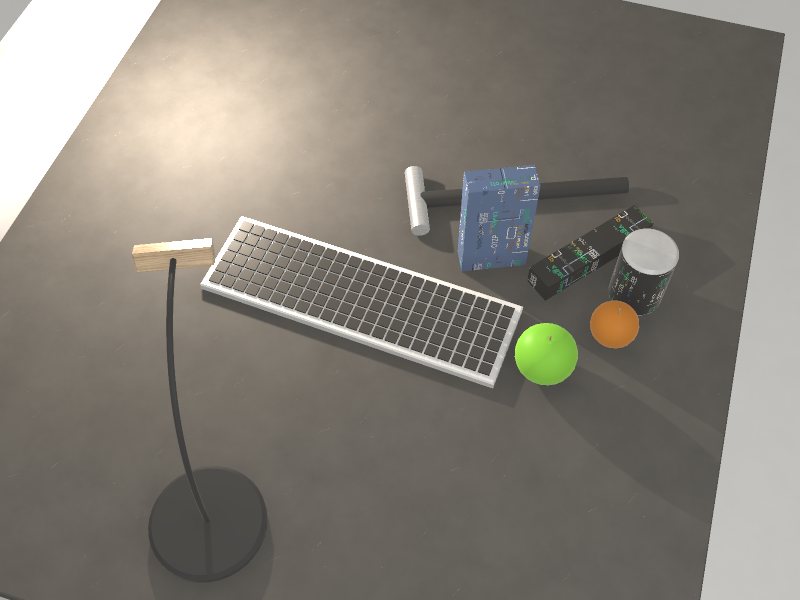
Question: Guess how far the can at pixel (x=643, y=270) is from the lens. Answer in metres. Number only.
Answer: 1.23

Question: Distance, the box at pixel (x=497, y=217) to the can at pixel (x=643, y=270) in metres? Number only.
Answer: 0.20

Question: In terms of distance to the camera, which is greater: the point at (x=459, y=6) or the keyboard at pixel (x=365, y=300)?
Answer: point at (x=459, y=6)

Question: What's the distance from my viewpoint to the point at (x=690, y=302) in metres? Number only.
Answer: 1.33

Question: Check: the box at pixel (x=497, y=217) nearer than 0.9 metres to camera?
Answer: no

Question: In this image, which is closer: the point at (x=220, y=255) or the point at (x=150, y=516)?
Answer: point at (x=150, y=516)

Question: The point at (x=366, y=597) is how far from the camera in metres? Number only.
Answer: 1.12

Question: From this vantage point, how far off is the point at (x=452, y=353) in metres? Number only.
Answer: 1.28

